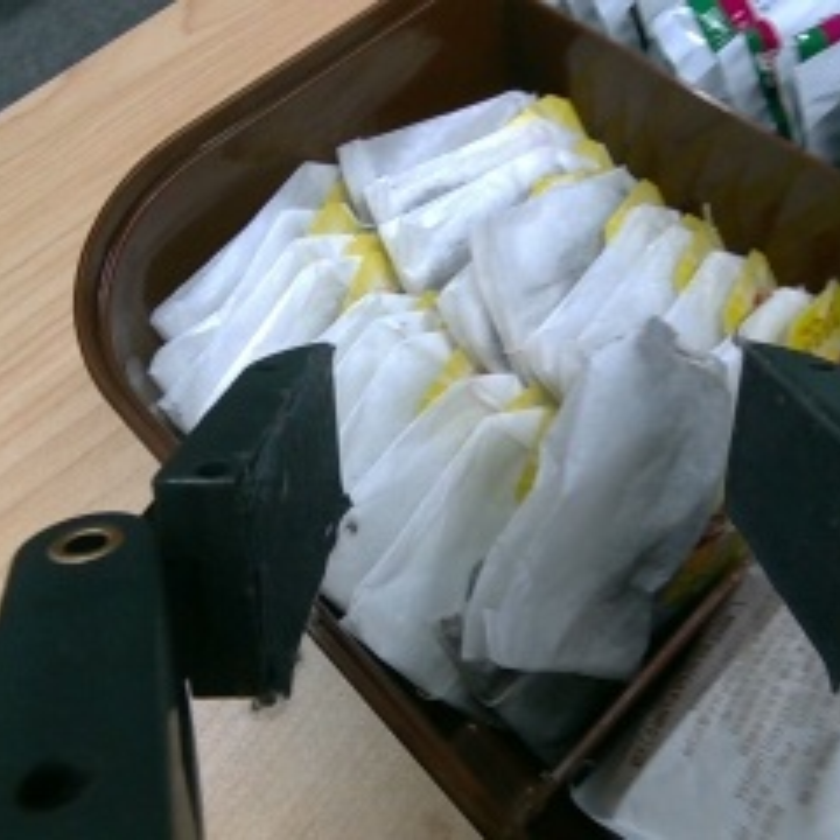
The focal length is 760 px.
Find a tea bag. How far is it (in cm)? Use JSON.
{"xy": [593, 547], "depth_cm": 11.7}
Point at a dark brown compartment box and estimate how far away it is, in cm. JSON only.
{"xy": [421, 57], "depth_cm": 17.3}
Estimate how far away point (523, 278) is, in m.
0.157
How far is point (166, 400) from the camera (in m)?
0.141
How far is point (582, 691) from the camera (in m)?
0.125
